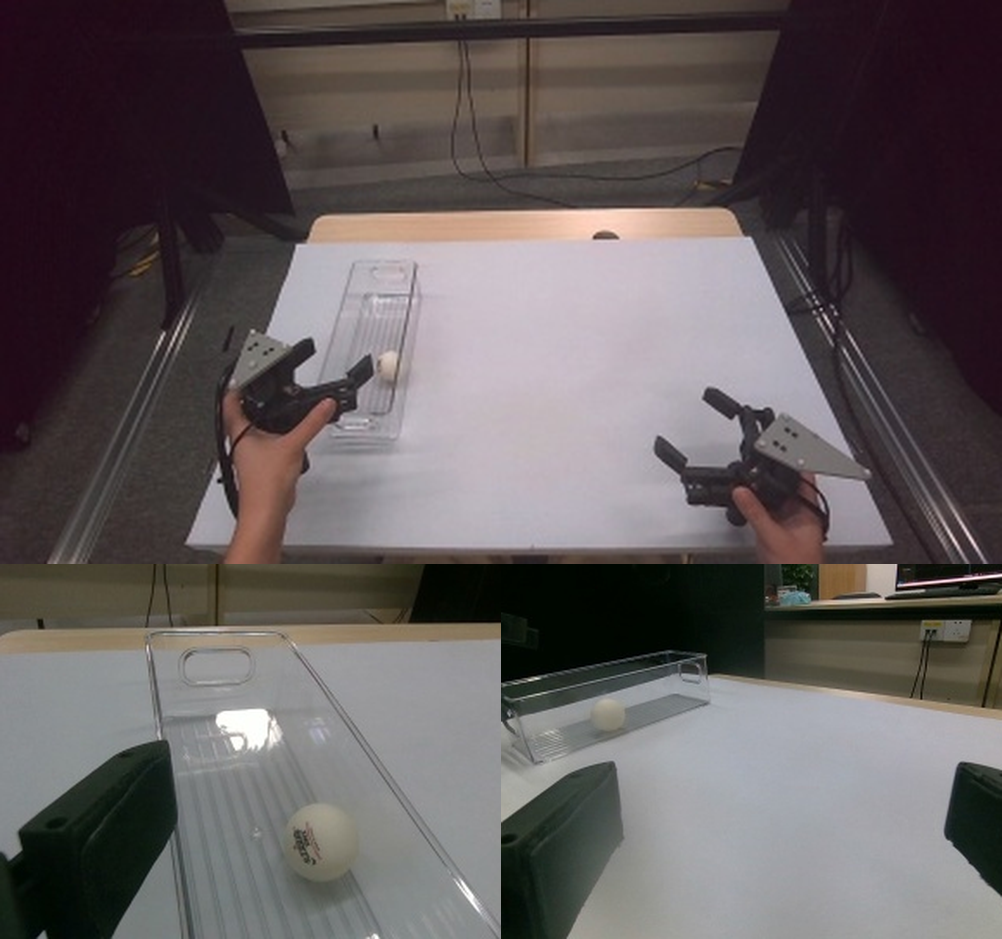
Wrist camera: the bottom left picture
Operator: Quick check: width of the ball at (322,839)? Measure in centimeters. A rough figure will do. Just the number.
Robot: 4
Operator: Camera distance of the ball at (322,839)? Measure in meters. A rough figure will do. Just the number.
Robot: 0.19
